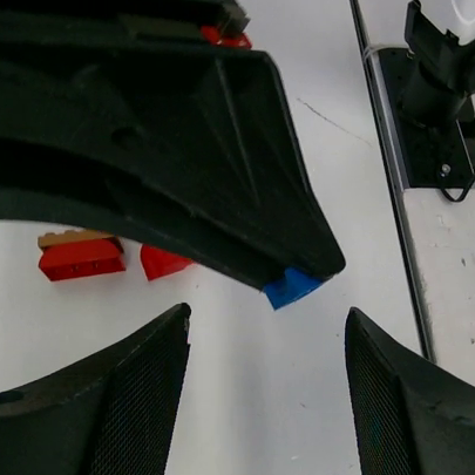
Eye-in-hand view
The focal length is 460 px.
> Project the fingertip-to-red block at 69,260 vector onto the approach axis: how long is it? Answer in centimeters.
15
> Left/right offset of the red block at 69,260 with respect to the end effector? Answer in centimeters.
17 left
